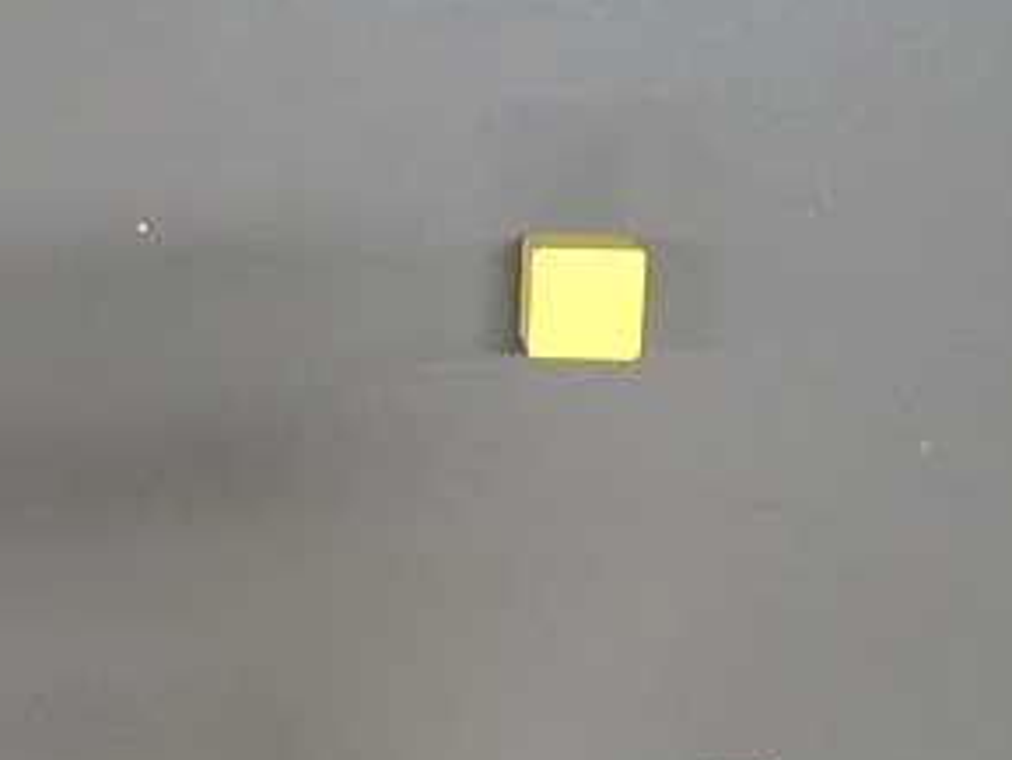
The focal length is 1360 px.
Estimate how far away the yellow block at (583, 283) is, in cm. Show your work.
Real size ≈ 5.4 cm
Endpoints: (583, 236), (583, 358)
Size in pixels = 358 - 236 = 122 px
Distance from the camera = focal length * real size / size in pixels = 1360 * 5.4 / 122 = 60.2 cm
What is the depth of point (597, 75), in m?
0.62
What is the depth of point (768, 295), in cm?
64.3
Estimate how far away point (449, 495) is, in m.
0.66
